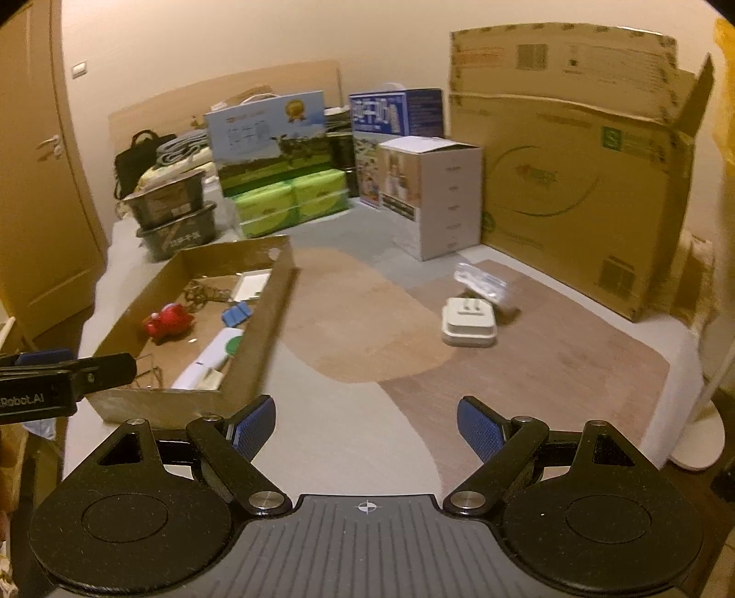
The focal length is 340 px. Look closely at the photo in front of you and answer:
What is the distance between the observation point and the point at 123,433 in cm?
7.0

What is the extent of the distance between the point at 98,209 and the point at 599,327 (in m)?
2.054

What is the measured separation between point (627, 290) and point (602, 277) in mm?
43

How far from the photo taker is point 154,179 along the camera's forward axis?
1.058 m

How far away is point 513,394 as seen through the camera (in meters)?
0.322

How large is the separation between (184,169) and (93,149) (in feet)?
2.386

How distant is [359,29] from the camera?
1425 mm

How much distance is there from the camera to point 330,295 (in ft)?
1.625

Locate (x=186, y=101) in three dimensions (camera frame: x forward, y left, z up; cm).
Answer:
(128.8, 90.0, 107.7)

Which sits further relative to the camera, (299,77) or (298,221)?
(299,77)

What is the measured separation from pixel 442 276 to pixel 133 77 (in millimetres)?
1816

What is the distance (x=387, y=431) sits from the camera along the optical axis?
305mm

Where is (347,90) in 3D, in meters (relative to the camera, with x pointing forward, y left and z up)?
(1.719, 0.116, 1.352)

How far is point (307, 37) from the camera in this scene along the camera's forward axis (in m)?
1.440

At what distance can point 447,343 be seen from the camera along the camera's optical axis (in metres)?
0.390

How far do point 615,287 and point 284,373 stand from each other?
45.0 cm

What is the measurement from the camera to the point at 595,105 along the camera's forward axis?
0.966 ft

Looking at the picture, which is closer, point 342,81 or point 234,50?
point 234,50

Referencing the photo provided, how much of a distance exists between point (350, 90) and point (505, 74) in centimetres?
166.6

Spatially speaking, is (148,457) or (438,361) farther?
(438,361)

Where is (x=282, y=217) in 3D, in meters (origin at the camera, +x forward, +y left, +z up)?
(0.708, 0.183, 0.217)

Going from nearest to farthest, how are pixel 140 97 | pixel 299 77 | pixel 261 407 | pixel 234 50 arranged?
pixel 261 407
pixel 140 97
pixel 234 50
pixel 299 77

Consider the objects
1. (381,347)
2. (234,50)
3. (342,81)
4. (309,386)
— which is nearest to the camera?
(309,386)
